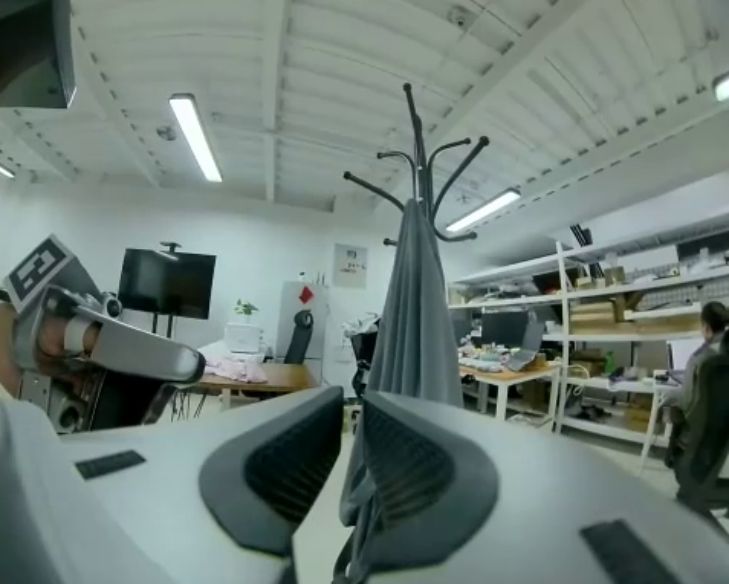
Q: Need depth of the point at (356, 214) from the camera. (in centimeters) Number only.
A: 326.3
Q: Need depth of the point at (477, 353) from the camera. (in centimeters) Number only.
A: 241.2
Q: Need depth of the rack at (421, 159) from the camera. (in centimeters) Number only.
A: 53.3
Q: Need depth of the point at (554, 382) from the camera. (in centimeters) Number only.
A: 183.2
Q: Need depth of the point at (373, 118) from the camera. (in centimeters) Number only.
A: 174.0
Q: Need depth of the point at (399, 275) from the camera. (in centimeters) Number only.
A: 38.6
